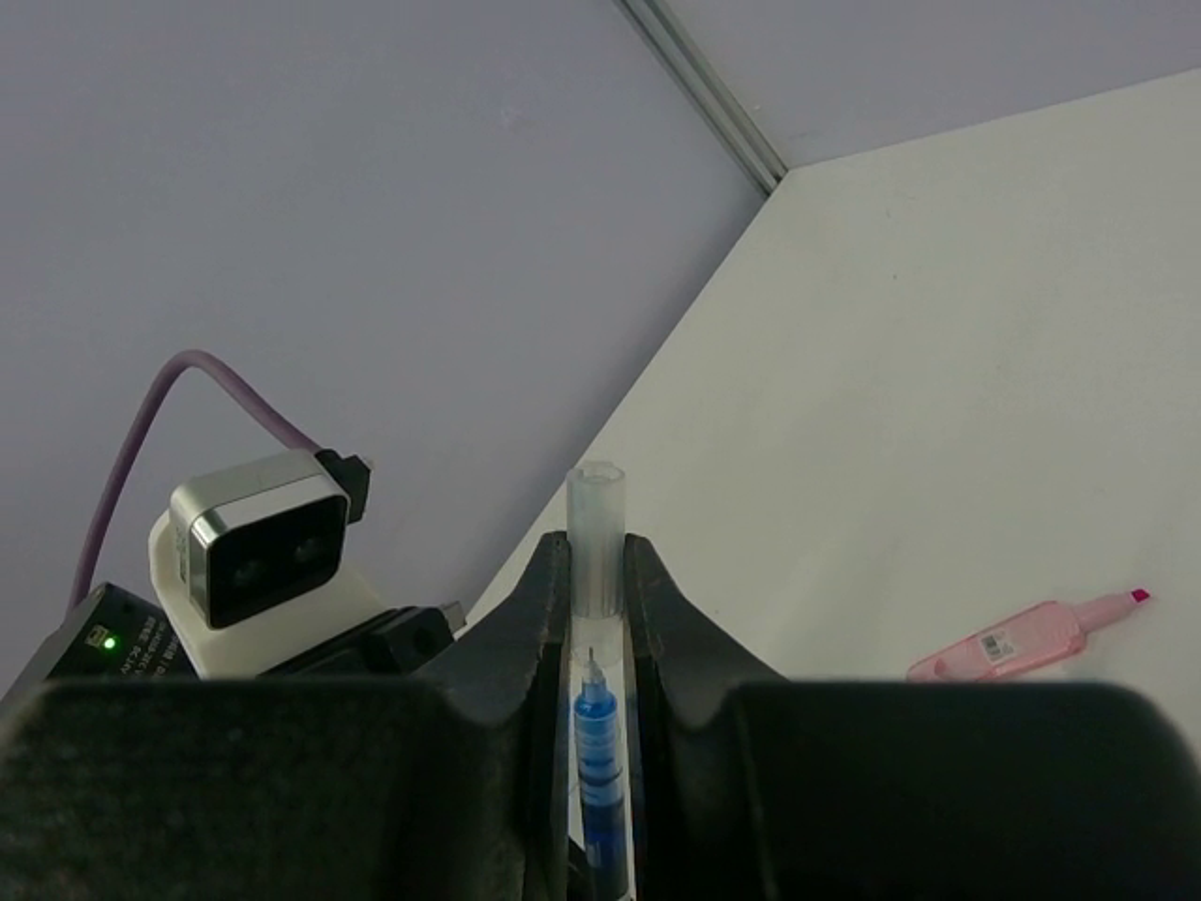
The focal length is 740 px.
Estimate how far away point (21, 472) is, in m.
0.576
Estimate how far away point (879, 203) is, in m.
0.687
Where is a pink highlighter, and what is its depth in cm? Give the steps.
Location: (1044, 633)
Opposite edges: (1020, 615), (1039, 666)
Span in pixels = √((1039 − 1020)² + (666 − 615)²) = 54 px
Actual span ≈ 2.5 cm
Distance from the camera = focal length × actual span ÷ span in pixels = 740 × 2.5 ÷ 54 = 34.3 cm
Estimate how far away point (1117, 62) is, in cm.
54.2
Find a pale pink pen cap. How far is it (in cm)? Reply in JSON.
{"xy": [1102, 610], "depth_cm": 33.7}
